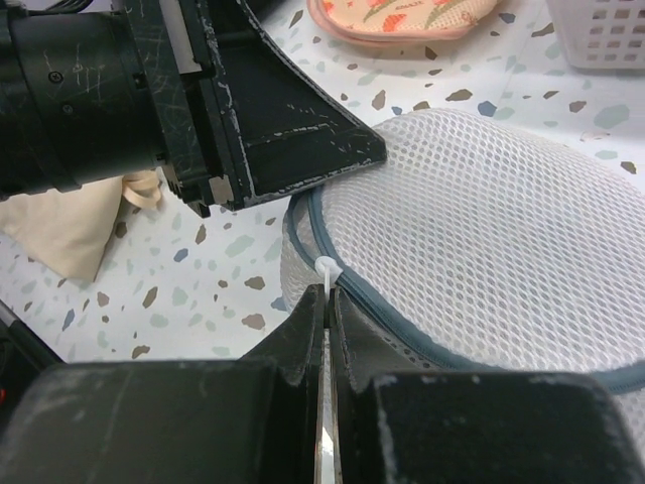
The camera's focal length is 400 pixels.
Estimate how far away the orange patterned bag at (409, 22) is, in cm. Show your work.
Physical size ≈ 14.0 cm
Endpoints: (316, 22), (477, 22)
Size in pixels = 477 − 316 = 161 px
Depth = focal length × physical size ÷ size in pixels = 400 × 14.0 ÷ 161 = 34.8 cm
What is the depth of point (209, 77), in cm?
13.9
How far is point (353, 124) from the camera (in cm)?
18.3
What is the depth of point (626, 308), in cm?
14.7
